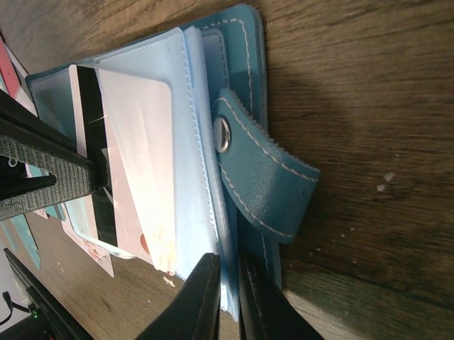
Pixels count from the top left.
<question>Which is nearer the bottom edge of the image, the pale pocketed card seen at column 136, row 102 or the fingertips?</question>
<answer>the fingertips</answer>
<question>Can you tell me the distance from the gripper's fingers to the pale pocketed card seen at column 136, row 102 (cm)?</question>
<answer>6.7 centimeters</answer>
